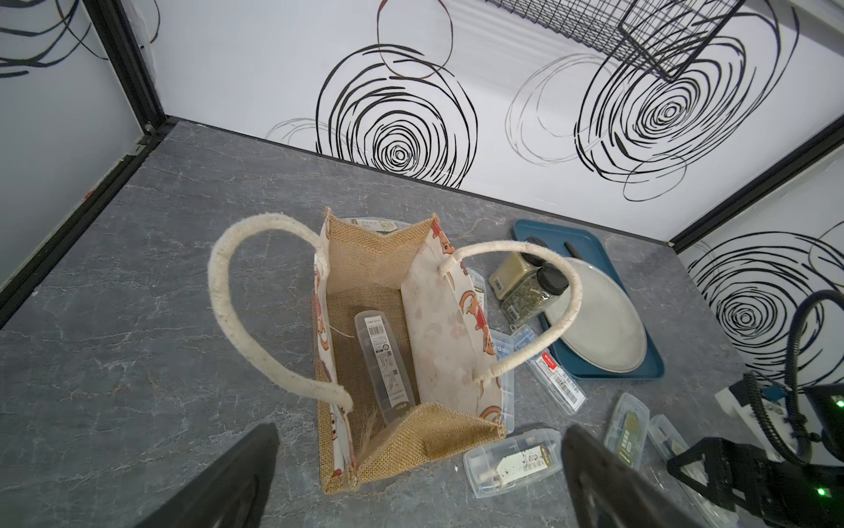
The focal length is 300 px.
1. Give the distance from the end effector fingertips to the canvas bag seen at (400,273). Give it in m. No need to be exact.
0.29 meters
